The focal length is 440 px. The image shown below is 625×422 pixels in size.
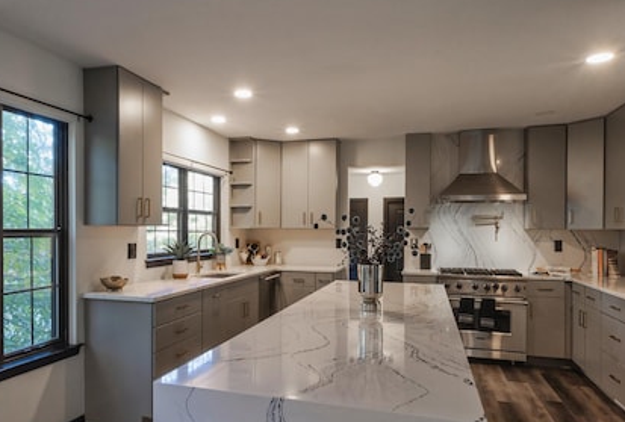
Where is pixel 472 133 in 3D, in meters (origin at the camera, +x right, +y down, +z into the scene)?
(1.76, -0.84, 4.97)

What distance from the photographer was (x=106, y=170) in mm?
2993

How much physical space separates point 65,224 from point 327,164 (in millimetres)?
3111

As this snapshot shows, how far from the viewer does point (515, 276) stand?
459 centimetres

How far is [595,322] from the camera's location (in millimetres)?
3851

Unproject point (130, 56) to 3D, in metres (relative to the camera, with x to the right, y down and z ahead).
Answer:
(-1.18, -0.99, 2.83)

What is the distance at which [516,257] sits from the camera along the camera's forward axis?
5.03 metres

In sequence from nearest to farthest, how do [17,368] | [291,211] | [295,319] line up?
[295,319] → [17,368] → [291,211]

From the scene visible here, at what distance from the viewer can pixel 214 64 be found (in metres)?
2.95

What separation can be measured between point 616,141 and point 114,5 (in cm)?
427

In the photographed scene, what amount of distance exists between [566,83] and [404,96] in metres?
1.18

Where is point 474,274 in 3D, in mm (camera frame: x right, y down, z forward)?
(1710, 685, 4702)

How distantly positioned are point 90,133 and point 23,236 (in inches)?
32.9

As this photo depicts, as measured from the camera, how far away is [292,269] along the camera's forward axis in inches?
201

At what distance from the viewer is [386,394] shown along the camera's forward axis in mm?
1153

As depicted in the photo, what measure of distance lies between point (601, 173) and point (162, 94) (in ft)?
13.6

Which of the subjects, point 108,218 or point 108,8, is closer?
point 108,8

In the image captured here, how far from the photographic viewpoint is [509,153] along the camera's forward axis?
488 cm

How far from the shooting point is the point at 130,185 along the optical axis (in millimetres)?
3084

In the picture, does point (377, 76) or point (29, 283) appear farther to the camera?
point (377, 76)

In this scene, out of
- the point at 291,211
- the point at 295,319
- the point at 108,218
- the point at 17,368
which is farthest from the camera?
the point at 291,211

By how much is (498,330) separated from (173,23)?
3998 millimetres
